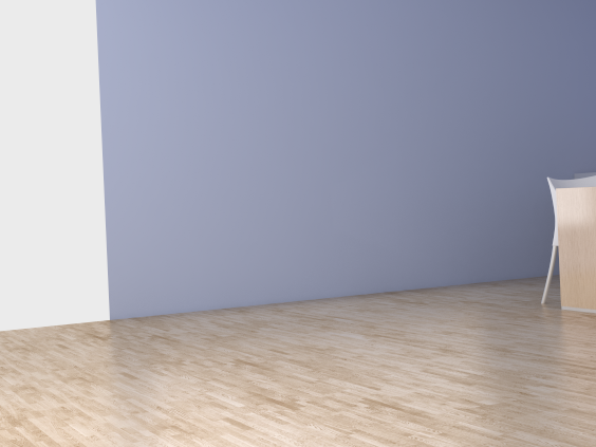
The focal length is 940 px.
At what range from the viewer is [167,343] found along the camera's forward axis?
487cm

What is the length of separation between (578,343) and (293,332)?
5.00ft

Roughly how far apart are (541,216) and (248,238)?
270 centimetres

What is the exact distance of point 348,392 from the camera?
346 centimetres

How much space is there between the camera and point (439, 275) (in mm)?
7299

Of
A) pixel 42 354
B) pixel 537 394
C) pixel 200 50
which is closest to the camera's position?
pixel 537 394

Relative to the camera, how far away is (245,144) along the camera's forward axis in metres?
6.49

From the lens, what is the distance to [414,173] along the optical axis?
283 inches

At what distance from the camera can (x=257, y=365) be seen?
4122 mm

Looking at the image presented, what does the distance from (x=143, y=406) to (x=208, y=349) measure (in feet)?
4.17

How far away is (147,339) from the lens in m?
5.06

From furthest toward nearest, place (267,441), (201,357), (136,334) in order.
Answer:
(136,334) → (201,357) → (267,441)

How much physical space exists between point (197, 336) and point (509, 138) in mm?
3657

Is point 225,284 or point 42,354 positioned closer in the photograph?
point 42,354

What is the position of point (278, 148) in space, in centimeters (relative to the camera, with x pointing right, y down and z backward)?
(-14, -53, -662)

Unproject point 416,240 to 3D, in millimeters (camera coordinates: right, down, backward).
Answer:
(909, 128, -7196)

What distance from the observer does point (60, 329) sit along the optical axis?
566 cm

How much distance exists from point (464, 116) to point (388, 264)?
4.48 feet

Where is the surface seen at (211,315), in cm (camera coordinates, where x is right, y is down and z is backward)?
(-56, 59, -604)

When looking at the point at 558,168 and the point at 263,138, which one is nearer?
the point at 263,138

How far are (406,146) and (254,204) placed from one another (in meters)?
1.37

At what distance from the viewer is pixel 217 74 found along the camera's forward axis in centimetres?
639

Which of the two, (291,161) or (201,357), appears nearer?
(201,357)
